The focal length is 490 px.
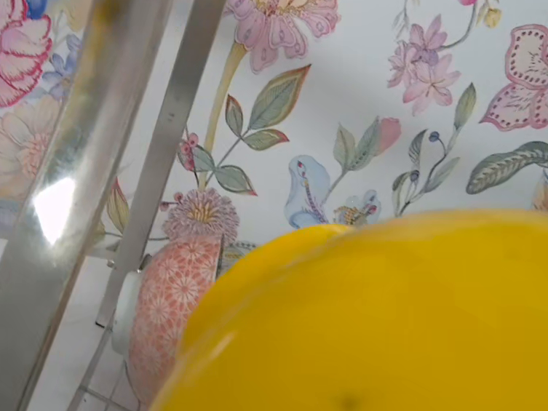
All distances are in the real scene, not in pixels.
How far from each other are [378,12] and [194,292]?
1.247 ft

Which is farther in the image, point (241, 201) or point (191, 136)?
point (241, 201)

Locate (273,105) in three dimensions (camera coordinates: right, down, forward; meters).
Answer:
(-0.005, -0.102, 0.540)

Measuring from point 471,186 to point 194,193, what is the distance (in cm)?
34.6

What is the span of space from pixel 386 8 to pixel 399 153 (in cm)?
16.1

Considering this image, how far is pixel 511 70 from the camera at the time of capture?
0.620 metres

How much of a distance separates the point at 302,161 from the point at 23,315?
483mm

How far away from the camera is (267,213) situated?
1.964ft

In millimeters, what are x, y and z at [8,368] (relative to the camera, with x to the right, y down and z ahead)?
(-68, 39, 116)

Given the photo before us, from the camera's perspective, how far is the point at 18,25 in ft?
1.311

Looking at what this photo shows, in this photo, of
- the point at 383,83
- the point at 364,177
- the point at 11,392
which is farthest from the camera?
the point at 364,177

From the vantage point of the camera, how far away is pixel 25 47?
410mm

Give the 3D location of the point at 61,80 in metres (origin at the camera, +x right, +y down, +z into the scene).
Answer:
(-0.204, -0.114, 0.436)

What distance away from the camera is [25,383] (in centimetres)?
11.7

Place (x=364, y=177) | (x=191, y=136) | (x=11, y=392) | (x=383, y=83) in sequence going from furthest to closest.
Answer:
(x=364, y=177) → (x=383, y=83) → (x=191, y=136) → (x=11, y=392)

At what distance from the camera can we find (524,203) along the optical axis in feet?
2.362

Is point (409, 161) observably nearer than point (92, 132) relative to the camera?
No

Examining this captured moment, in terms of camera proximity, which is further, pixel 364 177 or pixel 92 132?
pixel 364 177

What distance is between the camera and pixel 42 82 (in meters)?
0.429

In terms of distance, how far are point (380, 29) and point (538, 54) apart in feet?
0.620

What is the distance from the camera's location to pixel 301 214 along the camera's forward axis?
2.030 feet

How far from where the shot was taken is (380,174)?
2.068ft

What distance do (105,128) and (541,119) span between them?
64.4cm
